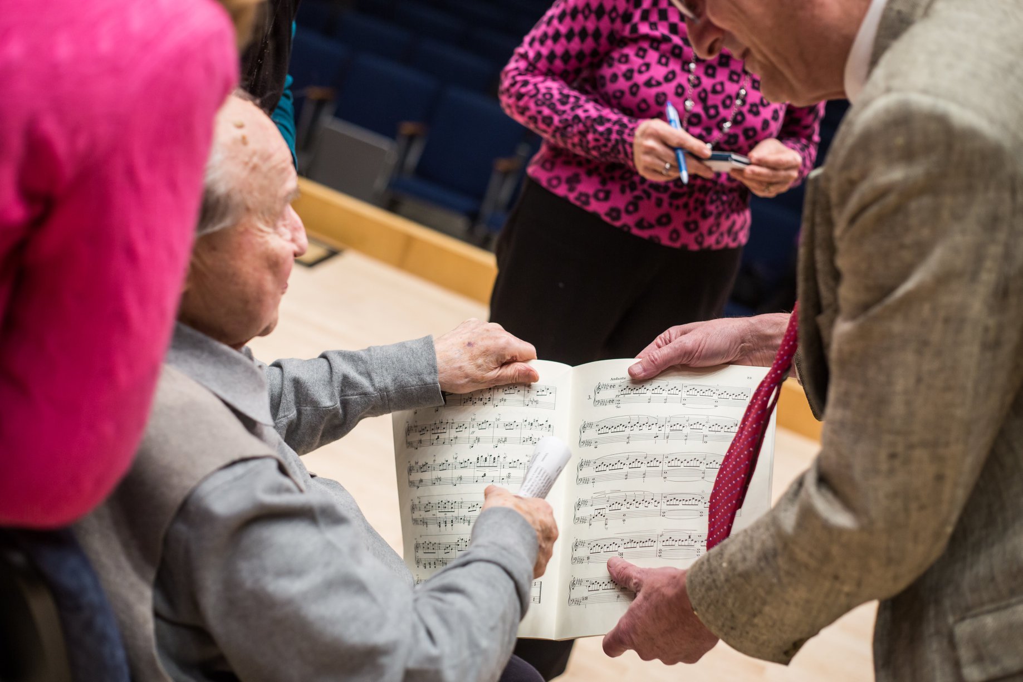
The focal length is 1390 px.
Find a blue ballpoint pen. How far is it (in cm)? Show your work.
Position in the image: (678, 150)
Edge pixels: (670, 102), (685, 184)
Size in pixels = √((685 - 670)² + (184 - 102)²) = 83 px
Physical size ≈ 12.1 cm
Distance = focal length · physical size / size in pixels = 1390 · 12.1 / 83 = 202.6 cm
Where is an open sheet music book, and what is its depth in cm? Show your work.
Position in the image: (596, 486)
Edge pixels: (400, 501), (772, 446)
Size in pixels = √((772 - 400)² + (501 - 446)²) = 376 px
Physical size ≈ 46.4 cm
Distance = focal length · physical size / size in pixels = 1390 · 46.4 / 376 = 171.5 cm
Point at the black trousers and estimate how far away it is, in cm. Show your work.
Position in the image: (596, 281)
Edge pixels: (498, 269), (728, 298)
Size in pixels = √((728 - 498)² + (298 - 269)²) = 232 px
Physical size ≈ 36.2 cm
Distance = focal length · physical size / size in pixels = 1390 · 36.2 / 232 = 216.9 cm
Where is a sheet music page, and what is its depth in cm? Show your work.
Position in the image: (473, 465)
Edge pixels: (424, 580), (534, 361)
Size in pixels = √((534 - 424)² + (580 - 361)²) = 245 px
Physical size ≈ 30.4 cm
Distance = focal length · physical size / size in pixels = 1390 · 30.4 / 245 = 172.5 cm
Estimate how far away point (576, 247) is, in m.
2.146
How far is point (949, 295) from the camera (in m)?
1.247
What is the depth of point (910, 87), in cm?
123.6
